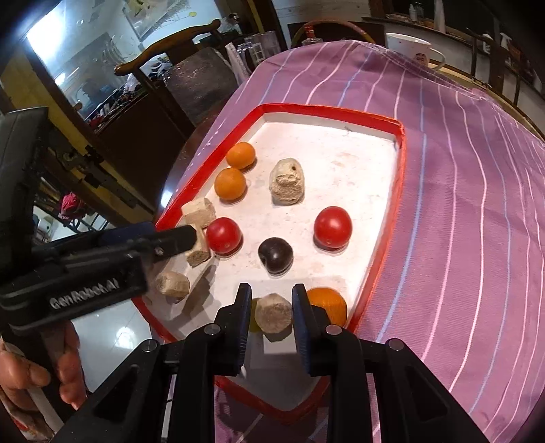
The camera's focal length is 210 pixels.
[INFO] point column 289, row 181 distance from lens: 17.6 cm.
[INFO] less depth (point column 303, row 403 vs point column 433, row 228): Point column 303, row 403.
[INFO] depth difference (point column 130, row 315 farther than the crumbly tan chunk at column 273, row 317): 98.4 cm.
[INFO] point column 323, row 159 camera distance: 21.5 cm.
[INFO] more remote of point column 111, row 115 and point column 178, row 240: Point column 111, row 115.
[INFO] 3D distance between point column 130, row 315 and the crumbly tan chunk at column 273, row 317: 144.2 cm.
